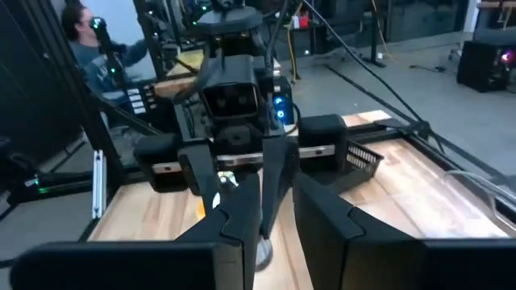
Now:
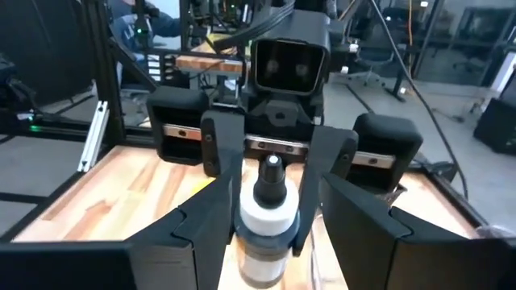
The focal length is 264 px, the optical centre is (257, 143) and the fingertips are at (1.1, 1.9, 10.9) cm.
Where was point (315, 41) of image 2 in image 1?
[244, 79]
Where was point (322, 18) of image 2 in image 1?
[247, 59]
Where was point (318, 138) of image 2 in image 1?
[266, 149]
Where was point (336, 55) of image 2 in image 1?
[265, 81]
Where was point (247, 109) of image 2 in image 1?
[212, 137]
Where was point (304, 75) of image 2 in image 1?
[245, 102]
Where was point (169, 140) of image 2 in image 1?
[159, 176]
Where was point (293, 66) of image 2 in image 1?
[236, 98]
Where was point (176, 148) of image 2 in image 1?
[167, 181]
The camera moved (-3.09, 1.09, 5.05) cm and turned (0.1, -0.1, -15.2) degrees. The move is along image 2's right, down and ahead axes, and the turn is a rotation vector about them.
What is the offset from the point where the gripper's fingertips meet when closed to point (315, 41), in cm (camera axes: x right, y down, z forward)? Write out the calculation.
In image 1: (244, 79)
Lens distortion: small
Corrected for the turn = (244, 79) rotated by (-0.1, 0.1, 15.2) degrees = (262, 78)
Disparity in x = 262 - 315 = -53 px
Pixels from centre = 262 - 257 = 5 px
Depth = (focal length * move right - pixels from centre * move ahead) / disparity = (264 * (-3.09) - 5 * 5.05) / (-53) = (-815.76 - 25.25) / (-53) = -841.01 / (-53) = 15.9 cm
Right of the camera = (x - centre x) * depth / focal length = (315 - 257) * 15.9 / 264 = 3.5 cm
Down from the camera = (y - centre y) * depth / focal length = (41 - 143) * 15.9 / 264 = -6.1 cm
From the fingertips = (right, down, depth) - fingertips = (3.5, -6.1, 15.9) - (1.1, 1.9, 10.9) = (2.4, -8.0, 5.0) cm
Between the fingers? no
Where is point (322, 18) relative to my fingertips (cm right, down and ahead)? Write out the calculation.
In image 1: (247, 59)
Lens distortion: small
Corrected for the turn = (247, 59) rotated by (-0.1, 0.1, 15.2) degrees = (270, 60)
Disparity in x = 270 - 322 = -52 px
Pixels from centre = 270 - 257 = 13 px
Depth = (focal length * move right - pixels from centre * move ahead) / disparity = (264 * (-3.09) - 13 * 5.05) / (-52) = (-815.76 - 65.65) / (-52) = -881.41 / (-52) = 17.0 cm
Right of the camera = (x - centre x) * depth / focal length = (322 - 257) * 17.0 / 264 = 4.2 cm
Down from the camera = (y - centre y) * depth / focal length = (18 - 143) * 17.0 / 264 = -8.0 cm
From the fingertips = (right, down, depth) - fingertips = (4.2, -8.0, 17.0) - (1.1, 1.9, 10.9) = (3.1, -9.9, 6.1) cm
Between the fingers? no
